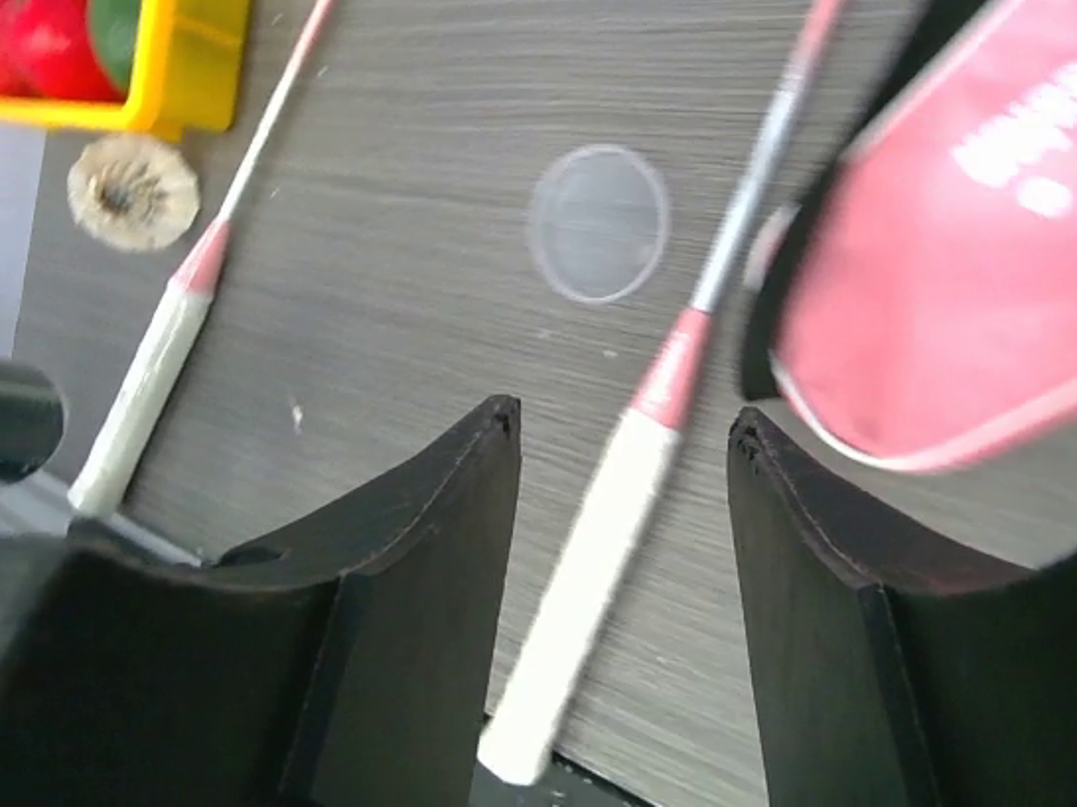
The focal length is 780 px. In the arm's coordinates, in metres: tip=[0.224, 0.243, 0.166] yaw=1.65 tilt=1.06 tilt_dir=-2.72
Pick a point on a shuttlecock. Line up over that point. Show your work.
Shuttlecock: at (133, 190)
Spot straight below the gripper: (813, 417)
Error right in the picture ~ -0.409 m
Error up in the picture ~ 0.129 m
Picture right, in the arm's axes = (cos(yaw), sin(yaw)) = (cos(1.65), sin(1.65)) = (-0.079, 0.997)
Picture up, in the arm's axes = (-sin(yaw), cos(yaw)) = (-0.997, -0.079)
Move = error right * picture right + error up * picture up = -0.409 * (-0.079, 0.997) + 0.129 * (-0.997, -0.079) = (-0.096, -0.418) m
New position = tip + move = (0.224, 0.243) + (-0.096, -0.418) = (0.128, -0.175) m
Length of the move = sqrt((-0.096)**2 + (-0.418)**2) = 0.429 m
Lined up to begin with (within 0.02 m)? 0.429 >= 0.02, so no
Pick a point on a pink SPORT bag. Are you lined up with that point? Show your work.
Pink SPORT bag: at (1028, 235)
Spot straight below the gripper: (813, 417)
Error right in the picture ~ 0.066 m
Error up in the picture ~ 0.056 m
Picture right, in the arm's axes = (cos(yaw), sin(yaw)) = (cos(1.65), sin(1.65)) = (-0.079, 0.997)
Picture up, in the arm's axes = (-sin(yaw), cos(yaw)) = (-0.997, -0.079)
Move = error right * picture right + error up * picture up = 0.066 * (-0.079, 0.997) + 0.056 * (-0.997, -0.079) = (-0.061, 0.061) m
New position = tip + move = (0.224, 0.243) + (-0.061, 0.061) = (0.163, 0.304) m
Length of the move = sqrt((-0.061)**2 + 0.061**2) = 0.086 m
Lined up (within 0.02 m)? 0.086 >= 0.02, so no
